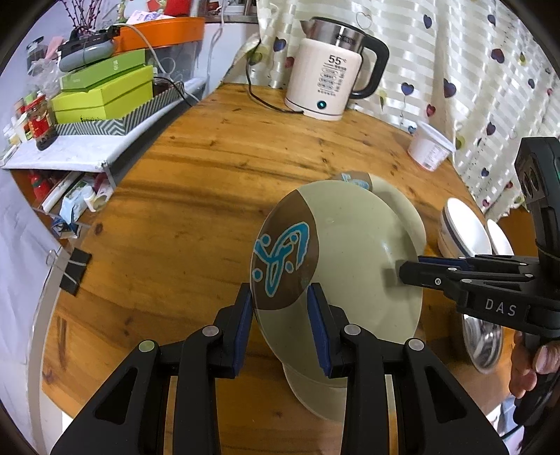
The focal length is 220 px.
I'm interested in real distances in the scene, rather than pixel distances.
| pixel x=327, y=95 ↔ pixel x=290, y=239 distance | 392 mm. |
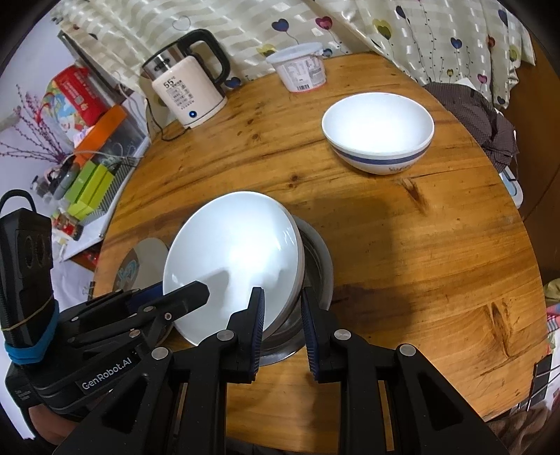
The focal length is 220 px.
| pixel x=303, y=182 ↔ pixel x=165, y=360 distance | 225 mm. |
